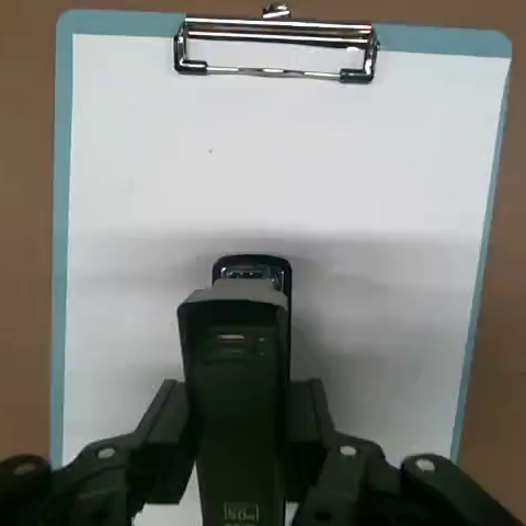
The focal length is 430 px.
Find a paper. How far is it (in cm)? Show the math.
Position in the image: (134, 186)
Endpoints: (67, 247), (479, 263)
Apparent span = sqrt((479 - 67)**2 + (263 - 247)**2) = 412 px
True span ~ 21.2 cm
Distance = focal length * true span / apparent span = 430 * 21.2 / 412 = 22.1 cm
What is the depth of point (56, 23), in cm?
21.2
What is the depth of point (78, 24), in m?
0.210
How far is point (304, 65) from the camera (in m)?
0.203
